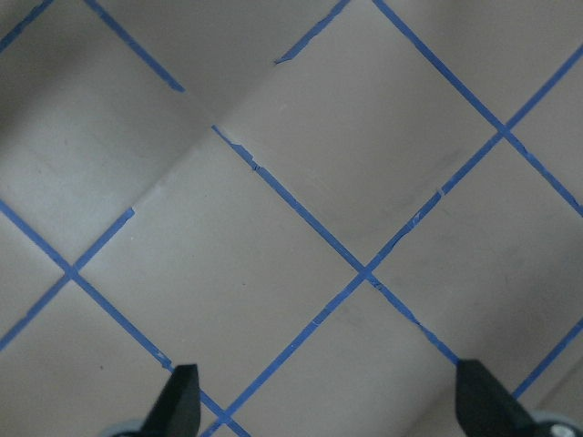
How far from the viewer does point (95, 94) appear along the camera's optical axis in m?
0.487

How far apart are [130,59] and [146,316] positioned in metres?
0.300

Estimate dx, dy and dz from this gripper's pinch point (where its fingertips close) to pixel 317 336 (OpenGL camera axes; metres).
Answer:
(0.014, -0.083, -0.340)

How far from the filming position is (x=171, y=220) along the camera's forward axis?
492 millimetres

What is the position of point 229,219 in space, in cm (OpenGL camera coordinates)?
(-7.9, -0.5, -49.4)

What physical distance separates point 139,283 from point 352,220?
260 mm

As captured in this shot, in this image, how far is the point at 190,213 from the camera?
493 mm

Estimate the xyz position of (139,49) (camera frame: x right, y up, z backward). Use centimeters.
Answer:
(-18.2, 19.3, -48.8)

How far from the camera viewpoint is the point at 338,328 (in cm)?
50.0

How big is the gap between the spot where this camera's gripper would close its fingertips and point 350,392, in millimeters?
378

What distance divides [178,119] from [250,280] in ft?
0.676

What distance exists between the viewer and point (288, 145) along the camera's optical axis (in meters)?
0.495

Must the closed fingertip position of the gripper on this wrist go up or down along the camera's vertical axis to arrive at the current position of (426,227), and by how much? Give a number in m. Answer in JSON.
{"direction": "up", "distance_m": 0.046}

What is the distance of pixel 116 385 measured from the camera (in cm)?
49.2

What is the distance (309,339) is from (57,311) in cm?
29.5

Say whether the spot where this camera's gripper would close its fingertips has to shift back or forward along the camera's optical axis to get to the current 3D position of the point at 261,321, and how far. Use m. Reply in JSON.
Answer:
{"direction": "forward", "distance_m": 0.337}

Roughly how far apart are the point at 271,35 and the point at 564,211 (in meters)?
0.410

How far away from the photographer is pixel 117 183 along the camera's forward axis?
489 mm

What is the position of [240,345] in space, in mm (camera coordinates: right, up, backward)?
(-66, -153, -497)

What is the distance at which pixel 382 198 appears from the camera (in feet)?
1.640

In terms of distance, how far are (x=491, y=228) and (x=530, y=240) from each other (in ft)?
0.167

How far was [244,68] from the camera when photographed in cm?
49.2
